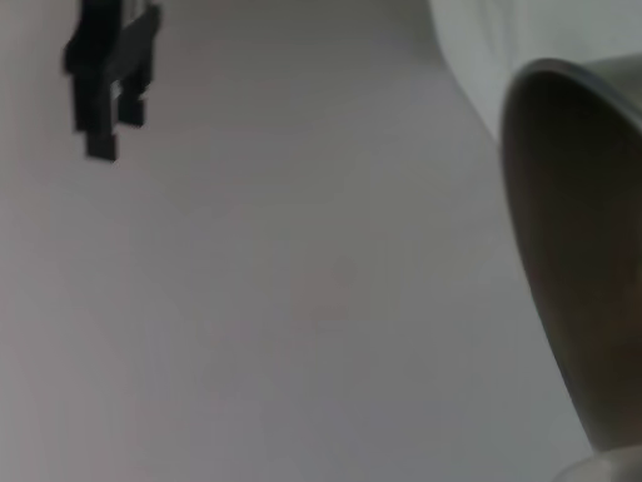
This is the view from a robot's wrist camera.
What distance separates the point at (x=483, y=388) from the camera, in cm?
Roughly 55.6 cm.

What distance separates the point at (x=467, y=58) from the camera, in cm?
Roughly 60.9 cm.

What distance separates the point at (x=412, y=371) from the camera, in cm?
Roughly 57.1 cm.

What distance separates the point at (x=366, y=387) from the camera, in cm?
Roughly 57.2 cm.

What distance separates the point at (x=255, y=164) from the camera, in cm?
Roughly 67.6 cm.

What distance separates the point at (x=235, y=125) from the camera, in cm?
Roughly 69.8 cm.

